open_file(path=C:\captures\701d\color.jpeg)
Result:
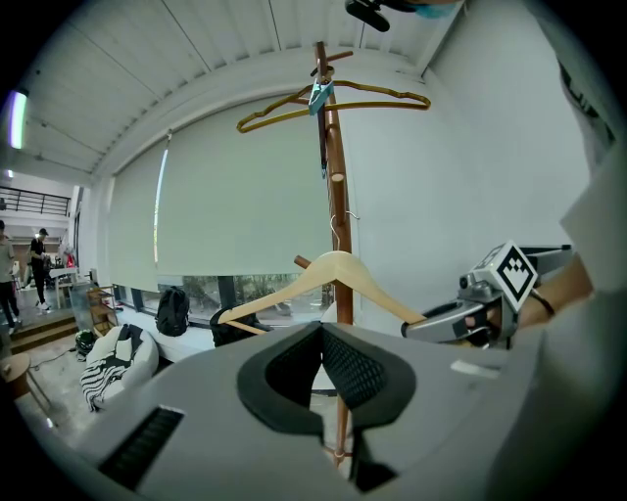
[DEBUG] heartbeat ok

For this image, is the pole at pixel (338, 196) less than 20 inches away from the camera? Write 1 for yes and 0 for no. 1
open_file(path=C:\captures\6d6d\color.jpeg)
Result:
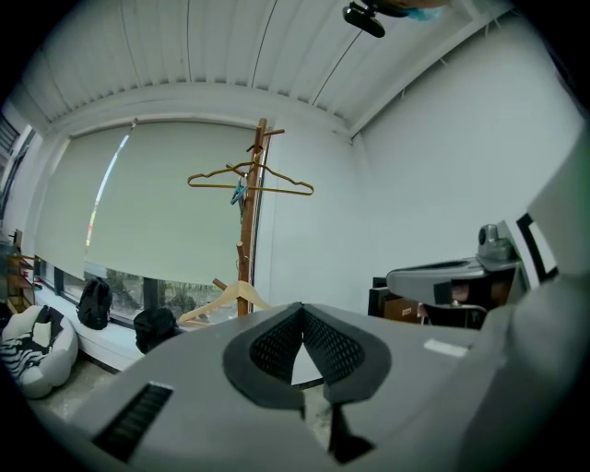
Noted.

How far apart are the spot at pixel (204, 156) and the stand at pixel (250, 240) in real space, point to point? ~50.8 inches
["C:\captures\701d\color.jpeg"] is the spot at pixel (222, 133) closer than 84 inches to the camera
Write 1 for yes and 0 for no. 1
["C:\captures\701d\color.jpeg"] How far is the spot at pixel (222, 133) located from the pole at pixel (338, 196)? Estimated: 63.1 inches.
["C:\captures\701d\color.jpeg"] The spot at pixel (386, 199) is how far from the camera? It's roughly 32.0 inches from the lens.
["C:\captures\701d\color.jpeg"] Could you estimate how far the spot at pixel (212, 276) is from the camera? 44.5 inches, roughly.
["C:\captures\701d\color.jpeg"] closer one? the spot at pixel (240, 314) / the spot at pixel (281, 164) I'd say the spot at pixel (240, 314).
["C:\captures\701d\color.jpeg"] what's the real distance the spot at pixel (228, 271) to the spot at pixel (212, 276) About 9.6 inches apart.
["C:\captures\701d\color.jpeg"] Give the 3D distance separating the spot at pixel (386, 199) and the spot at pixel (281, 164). About 31.2 inches, straight-line.
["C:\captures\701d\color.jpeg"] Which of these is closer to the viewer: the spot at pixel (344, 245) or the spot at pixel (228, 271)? The spot at pixel (344, 245) is the nearer one.
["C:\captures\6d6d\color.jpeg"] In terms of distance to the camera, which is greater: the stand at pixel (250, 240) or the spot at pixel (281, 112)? Looks like the spot at pixel (281, 112).
